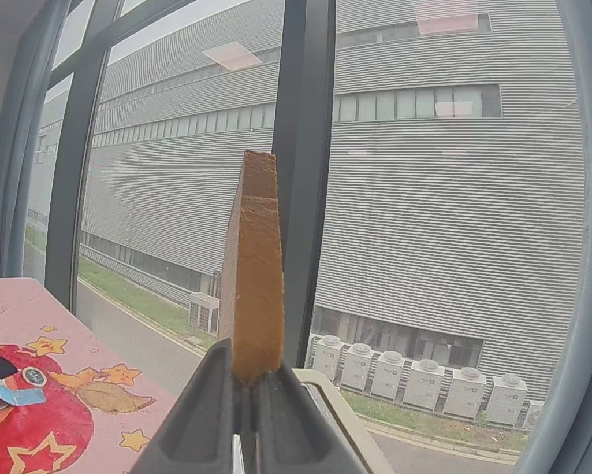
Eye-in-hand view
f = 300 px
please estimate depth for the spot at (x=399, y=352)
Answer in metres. Roughly 0.602 metres.
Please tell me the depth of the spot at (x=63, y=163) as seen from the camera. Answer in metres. Roughly 1.290 metres.
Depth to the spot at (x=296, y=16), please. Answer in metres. Roughly 0.633 metres.
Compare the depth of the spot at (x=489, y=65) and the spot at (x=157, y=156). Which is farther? The spot at (x=157, y=156).
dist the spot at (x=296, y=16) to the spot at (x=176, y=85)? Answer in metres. Roughly 0.557 metres.
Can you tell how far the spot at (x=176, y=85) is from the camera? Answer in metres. Roughly 0.959 metres.
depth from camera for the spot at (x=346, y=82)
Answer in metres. Roughly 0.658 metres.
